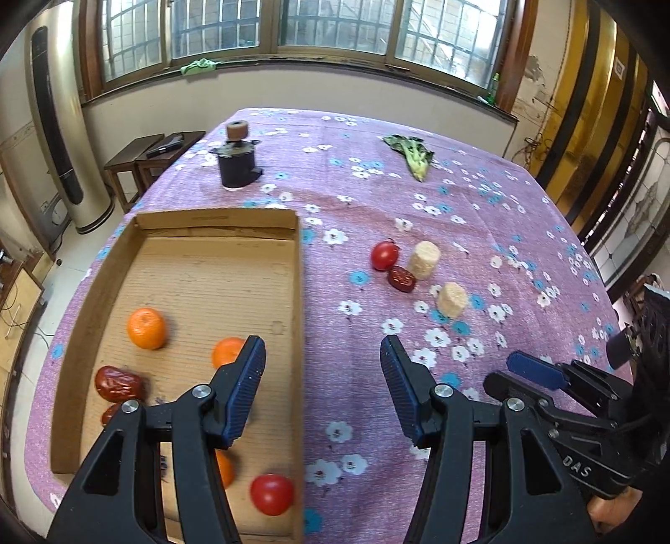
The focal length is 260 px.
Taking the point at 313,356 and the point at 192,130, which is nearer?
the point at 313,356

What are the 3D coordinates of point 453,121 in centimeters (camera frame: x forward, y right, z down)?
(107.0, 69.8, -81.8)

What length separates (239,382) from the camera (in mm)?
82

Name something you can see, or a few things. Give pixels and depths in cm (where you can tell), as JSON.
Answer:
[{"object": "tomato", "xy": [272, 494]}, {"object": "spool", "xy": [237, 161], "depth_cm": 32.3}, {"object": "leafy green vegetable", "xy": [413, 157], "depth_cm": 43.6}, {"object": "cardboard tray", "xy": [296, 293]}, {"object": "tall air conditioner", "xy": [59, 126]}, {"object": "flowered purple tablecloth", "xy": [377, 201]}]

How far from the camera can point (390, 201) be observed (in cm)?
36.1

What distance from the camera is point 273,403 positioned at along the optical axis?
7.03 inches

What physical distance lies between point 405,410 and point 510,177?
731 mm

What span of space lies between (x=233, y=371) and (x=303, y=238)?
221 millimetres

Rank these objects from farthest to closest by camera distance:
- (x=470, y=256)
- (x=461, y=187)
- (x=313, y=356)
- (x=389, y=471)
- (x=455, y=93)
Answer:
(x=455, y=93) > (x=461, y=187) > (x=470, y=256) > (x=313, y=356) > (x=389, y=471)

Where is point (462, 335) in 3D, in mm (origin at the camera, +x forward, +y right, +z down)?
(231, 143, 63)

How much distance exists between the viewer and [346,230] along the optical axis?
0.308m

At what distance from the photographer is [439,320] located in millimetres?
241

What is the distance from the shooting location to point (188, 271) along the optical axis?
24.5 cm

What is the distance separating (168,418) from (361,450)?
0.498ft

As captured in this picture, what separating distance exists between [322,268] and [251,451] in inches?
7.38

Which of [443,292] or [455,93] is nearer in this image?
[443,292]

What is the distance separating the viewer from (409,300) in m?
0.254

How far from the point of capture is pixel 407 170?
0.436 m
